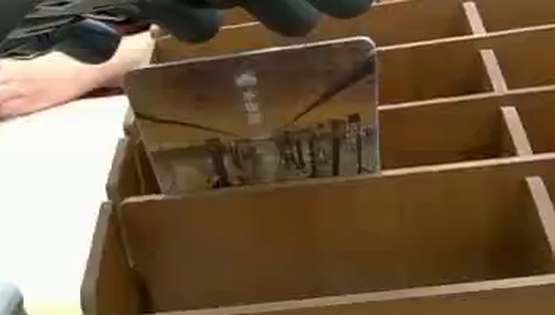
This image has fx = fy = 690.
depth at the card at pixel (255, 115)	14 cm
